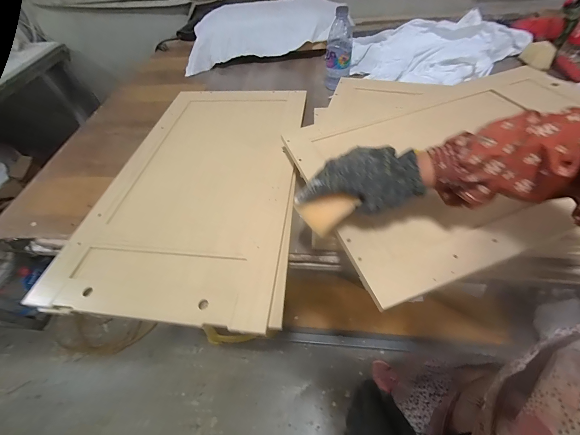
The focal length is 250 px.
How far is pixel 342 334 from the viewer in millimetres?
1111

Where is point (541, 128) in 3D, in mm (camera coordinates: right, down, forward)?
(247, -87, 244)

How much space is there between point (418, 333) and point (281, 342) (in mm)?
601

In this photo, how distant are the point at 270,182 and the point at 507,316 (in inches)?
46.51

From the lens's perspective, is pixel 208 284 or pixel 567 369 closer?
pixel 567 369

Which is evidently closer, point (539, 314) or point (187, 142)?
point (187, 142)

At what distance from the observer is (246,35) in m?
0.831

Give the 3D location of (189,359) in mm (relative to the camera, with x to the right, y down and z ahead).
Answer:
(-428, 607, 1060)

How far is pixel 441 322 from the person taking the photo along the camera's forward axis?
109.5 centimetres

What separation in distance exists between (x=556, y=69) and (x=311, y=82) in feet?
2.310

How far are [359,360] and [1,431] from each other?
1.399 metres

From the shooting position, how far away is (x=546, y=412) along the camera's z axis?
0.635 ft

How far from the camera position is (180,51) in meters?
1.033

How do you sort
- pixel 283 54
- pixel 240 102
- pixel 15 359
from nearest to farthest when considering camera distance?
pixel 240 102
pixel 283 54
pixel 15 359

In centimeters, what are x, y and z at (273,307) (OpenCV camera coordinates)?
(-2.5, 13.2, 36.3)

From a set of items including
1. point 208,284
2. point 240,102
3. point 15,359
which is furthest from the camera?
point 15,359

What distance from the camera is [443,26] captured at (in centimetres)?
75.6

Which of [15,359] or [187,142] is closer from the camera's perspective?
[187,142]

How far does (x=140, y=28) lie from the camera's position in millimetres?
1199

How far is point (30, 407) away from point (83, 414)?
213mm

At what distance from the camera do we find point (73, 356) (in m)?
1.080

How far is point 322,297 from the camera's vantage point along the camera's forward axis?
122.7 cm

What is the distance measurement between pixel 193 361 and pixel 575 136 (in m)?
1.268
